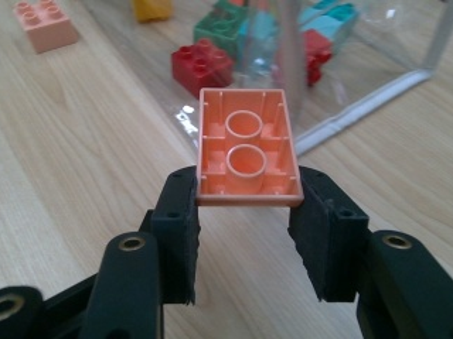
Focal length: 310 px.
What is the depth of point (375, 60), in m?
0.252
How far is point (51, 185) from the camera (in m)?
0.167
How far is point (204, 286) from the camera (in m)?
0.143
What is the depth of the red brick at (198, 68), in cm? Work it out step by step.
Real size: about 3.9 cm
Endpoints: (175, 78), (227, 56)
Apparent size = sqrt((227 - 175)^2 + (78 - 56)^2) = 56 px
Depth = focal length * real size / apparent size = 310 * 3.9 / 56 = 21.6 cm
